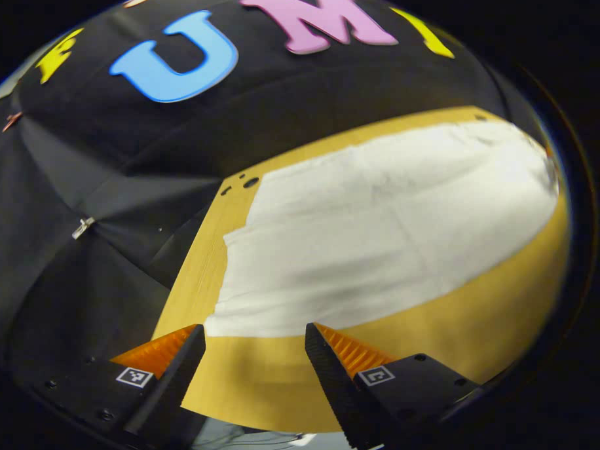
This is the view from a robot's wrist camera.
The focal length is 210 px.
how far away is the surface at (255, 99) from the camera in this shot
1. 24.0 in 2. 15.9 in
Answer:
2.
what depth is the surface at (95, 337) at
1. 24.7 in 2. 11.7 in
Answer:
2.
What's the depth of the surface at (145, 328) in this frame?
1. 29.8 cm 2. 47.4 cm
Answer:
2.
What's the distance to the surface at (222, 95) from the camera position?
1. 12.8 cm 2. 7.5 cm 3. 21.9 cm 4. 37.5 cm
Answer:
4.
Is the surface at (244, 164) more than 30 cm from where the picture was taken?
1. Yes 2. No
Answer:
1.
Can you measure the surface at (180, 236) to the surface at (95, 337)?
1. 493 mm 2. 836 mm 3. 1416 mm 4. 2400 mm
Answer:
1.
